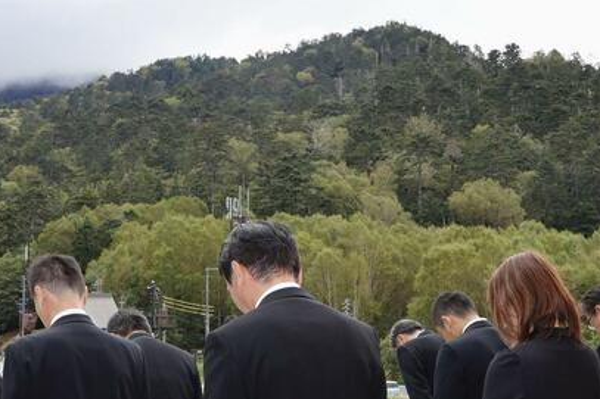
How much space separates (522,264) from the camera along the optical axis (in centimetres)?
448

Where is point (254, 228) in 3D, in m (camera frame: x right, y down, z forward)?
(-0.15, 0.10, 3.86)

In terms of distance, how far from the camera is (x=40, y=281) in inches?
193

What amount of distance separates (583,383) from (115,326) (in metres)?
3.86

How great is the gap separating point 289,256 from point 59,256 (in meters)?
1.49

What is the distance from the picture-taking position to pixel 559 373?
4.22 metres

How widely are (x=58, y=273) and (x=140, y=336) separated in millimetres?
2299

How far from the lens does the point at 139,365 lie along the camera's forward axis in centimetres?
486

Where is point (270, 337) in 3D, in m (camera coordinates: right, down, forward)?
(-0.09, 0.43, 3.56)

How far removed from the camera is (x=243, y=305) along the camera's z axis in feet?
12.7

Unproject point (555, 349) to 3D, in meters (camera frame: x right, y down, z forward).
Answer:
(0.96, 0.57, 4.27)

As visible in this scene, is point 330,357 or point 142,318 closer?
point 330,357

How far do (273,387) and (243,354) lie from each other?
140mm

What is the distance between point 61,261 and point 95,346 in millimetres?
477

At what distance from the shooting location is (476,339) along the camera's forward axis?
252 inches

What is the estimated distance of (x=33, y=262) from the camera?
4.92m

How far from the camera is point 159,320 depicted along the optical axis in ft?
201

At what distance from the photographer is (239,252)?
12.5ft

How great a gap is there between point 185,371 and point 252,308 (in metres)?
3.13
